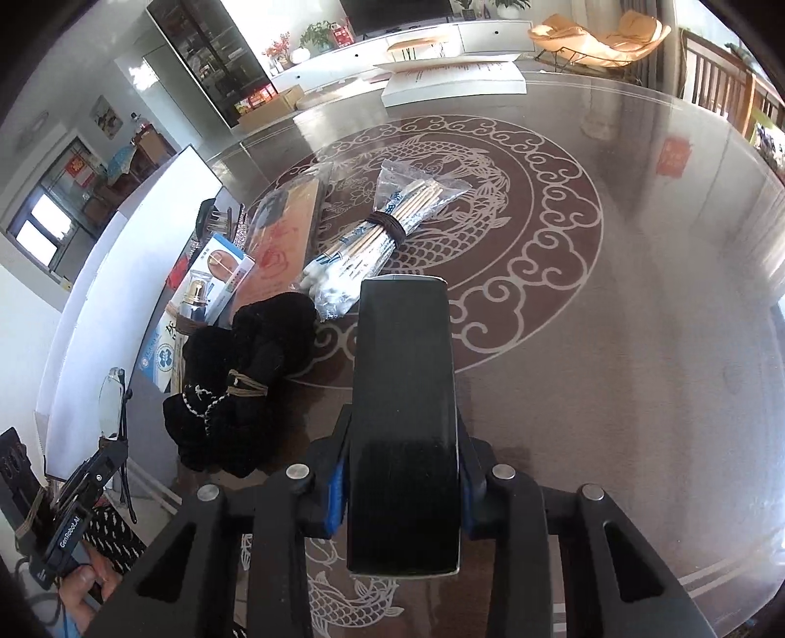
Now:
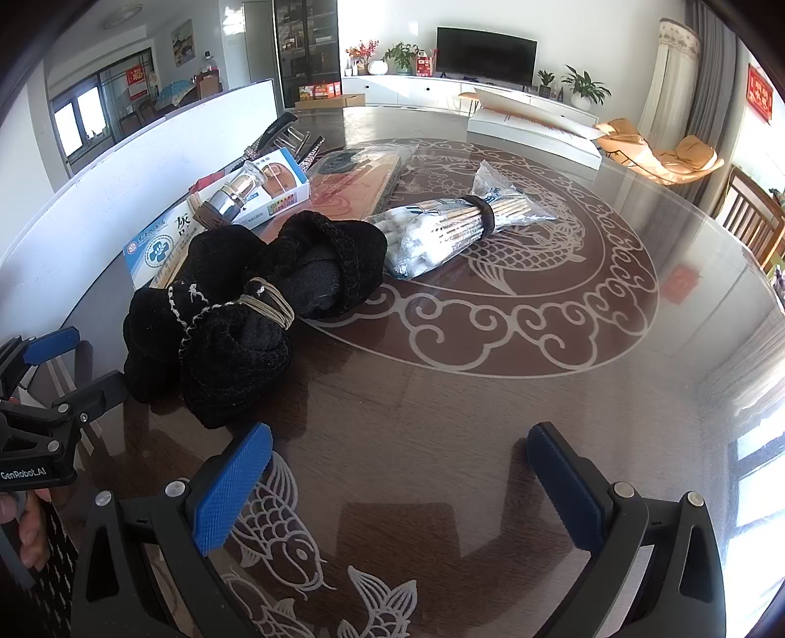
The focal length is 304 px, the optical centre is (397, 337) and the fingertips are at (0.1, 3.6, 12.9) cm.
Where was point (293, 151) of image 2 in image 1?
[224, 232]
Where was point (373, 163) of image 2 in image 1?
[297, 201]
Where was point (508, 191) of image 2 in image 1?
[409, 187]
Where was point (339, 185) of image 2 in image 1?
[275, 237]
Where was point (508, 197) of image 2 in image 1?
[410, 195]
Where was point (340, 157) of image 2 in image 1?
[271, 202]
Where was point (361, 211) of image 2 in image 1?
[295, 262]
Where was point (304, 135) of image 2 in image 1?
[228, 212]
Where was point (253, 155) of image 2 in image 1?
[197, 244]
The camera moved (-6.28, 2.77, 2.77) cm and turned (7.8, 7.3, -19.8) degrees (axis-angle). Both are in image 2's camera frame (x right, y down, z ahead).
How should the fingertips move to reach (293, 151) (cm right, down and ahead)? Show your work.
In image 1: (224, 232)
Lens distortion: significant, but it mostly cancels in the depth
Corrected for the turn = (224, 232) rotated by (-7.8, -7.3, 19.8) degrees = (222, 210)
Disparity in x = 222 − 293 = -71 px
Pixels from centre = 222 − 397 = -175 px
Depth = (focal length × move right − pixels from centre × move ahead) / disparity = (304 × (-6.28) − (-175) × 2.77) / (-71) = (-1909.12 − (-484.75)) / (-71) = -1424.37 / (-71) = 20.1 cm
Right of the camera ≈ -8.3 cm
Down from the camera ≈ -15.0 cm
From the fingertips = (right, down, depth) − fingertips = (-8.3, -15.0, 20.1) − (0.1, 3.6, 12.9) = (-8.4, -18.6, 7.2) cm
Between the fingers? no
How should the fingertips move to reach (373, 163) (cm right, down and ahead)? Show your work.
In image 1: (297, 201)
Lens distortion: significant, but it mostly cancels in the depth
Corrected for the turn = (297, 201) rotated by (-7.8, -7.3, 19.8) degrees = (305, 212)
Disparity in x = 305 − 373 = -68 px
Pixels from centre = 305 − 397 = -92 px
Depth = (focal length × move right − pixels from centre × move ahead) / disparity = (304 × (-6.28) − (-92) × 2.77) / (-68) = (-1909.12 − (-254.84)) / (-68) = -1654.28 / (-68) = 24.3 cm
Right of the camera ≈ -2.1 cm
Down from the camera ≈ -15.8 cm
From the fingertips = (right, down, depth) − fingertips = (-2.1, -15.8, 24.3) − (0.1, 3.6, 12.9) = (-2.2, -19.4, 11.4) cm
Between the fingers? no
